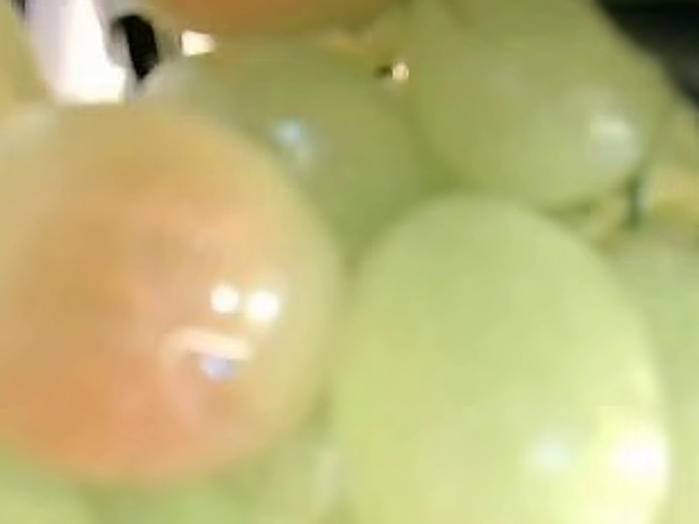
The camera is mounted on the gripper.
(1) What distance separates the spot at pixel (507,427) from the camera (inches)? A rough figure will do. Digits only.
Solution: 3
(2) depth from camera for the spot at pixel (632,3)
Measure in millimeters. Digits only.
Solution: 70
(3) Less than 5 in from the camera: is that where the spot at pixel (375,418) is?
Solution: Yes
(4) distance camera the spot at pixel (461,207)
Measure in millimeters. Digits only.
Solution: 79
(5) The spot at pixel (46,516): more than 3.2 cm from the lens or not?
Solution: Yes
